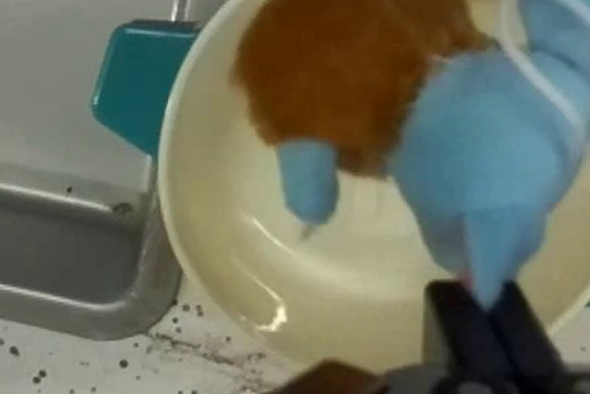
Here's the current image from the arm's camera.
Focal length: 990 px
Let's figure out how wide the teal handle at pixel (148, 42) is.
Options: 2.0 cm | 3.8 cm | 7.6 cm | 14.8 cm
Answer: 2.0 cm
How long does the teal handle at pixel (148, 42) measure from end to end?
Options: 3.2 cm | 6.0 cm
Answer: 3.2 cm
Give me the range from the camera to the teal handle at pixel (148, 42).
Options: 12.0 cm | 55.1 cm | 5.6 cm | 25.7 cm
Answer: 25.7 cm
